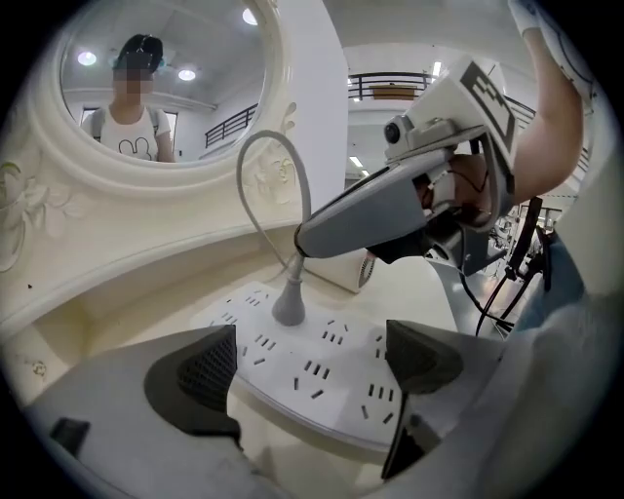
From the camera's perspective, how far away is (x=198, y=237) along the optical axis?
0.135m

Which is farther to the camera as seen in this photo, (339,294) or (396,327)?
(339,294)

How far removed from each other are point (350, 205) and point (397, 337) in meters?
0.075

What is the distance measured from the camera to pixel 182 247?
11.8 cm

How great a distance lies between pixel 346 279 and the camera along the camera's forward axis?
212 millimetres

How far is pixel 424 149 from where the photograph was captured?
0.219ft

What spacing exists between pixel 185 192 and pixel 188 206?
24 mm

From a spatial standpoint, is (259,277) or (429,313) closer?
(429,313)

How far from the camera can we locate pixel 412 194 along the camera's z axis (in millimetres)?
61

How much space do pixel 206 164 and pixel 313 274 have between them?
0.886ft

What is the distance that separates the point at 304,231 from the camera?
0.291ft

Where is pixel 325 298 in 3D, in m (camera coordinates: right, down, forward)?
(0.018, 0.071, 0.203)

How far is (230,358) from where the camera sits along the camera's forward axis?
63 millimetres

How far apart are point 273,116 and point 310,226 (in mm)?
388

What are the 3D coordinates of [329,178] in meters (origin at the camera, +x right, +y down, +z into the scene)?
(0.086, -0.366, 0.712)

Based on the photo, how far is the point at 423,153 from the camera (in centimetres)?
6.6

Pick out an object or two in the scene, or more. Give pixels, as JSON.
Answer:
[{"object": "grey plug", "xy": [289, 305]}]

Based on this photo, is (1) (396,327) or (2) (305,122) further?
(2) (305,122)
